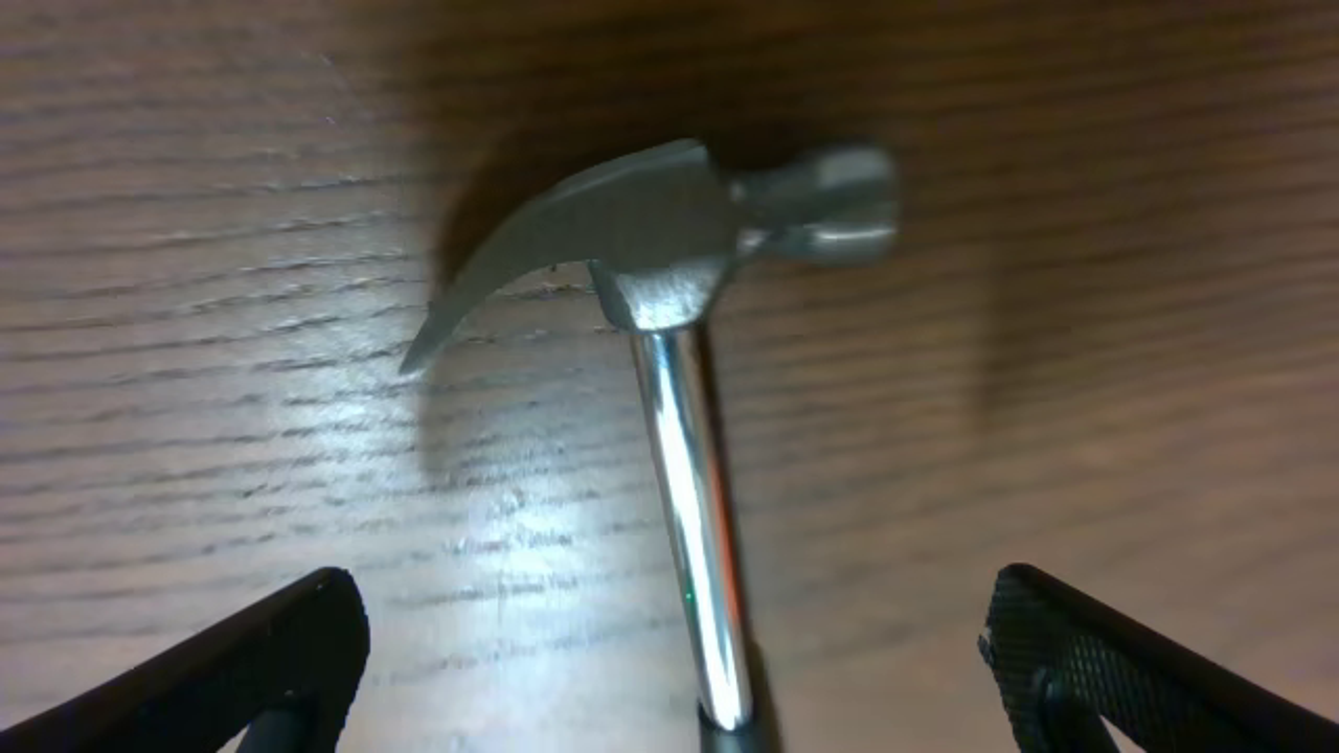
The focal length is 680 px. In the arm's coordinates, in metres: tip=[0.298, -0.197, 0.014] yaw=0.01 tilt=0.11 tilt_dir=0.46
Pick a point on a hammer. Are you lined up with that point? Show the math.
Hammer: pixel (678, 419)
Spot straight below the gripper: (649, 518)
Gap right in the image ≈ 0.004 m
Gap up in the image ≈ 0.022 m
Image right, in the arm's axes = (cos(yaw), sin(yaw)) = (cos(0.01), sin(0.01)) = (1.000, 0.010)
Image up, in the arm's axes = (-sin(yaw), cos(yaw)) = (-0.010, 1.000)
Move = gap right × image right + gap up × image up = 0.004 × (1.000, 0.010) + 0.022 × (-0.010, 1.000) = (0.004, 0.022) m
Target = tip + move = (0.298, -0.197) + (0.004, 0.022) = (0.302, -0.175) m
Distance to move = √(0.004² + 0.022²) = 0.022 m
Lined up (within 0.02 m)? 0.022 ≥ 0.02, so no
